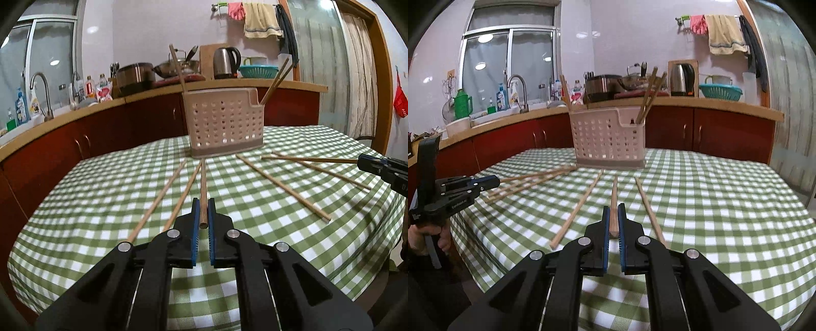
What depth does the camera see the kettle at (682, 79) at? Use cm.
Roughly 69 cm.
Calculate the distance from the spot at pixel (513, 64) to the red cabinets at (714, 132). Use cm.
roughly 179 cm
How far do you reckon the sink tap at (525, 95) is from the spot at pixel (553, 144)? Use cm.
61 cm
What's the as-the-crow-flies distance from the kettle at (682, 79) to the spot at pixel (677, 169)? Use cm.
Roughly 66 cm.
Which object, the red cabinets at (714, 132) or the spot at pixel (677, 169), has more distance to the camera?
The red cabinets at (714, 132) is the more distant one.
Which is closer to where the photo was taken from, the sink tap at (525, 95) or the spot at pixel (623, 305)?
It's the spot at pixel (623, 305).
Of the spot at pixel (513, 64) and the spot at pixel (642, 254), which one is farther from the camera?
The spot at pixel (513, 64) sits farther back.
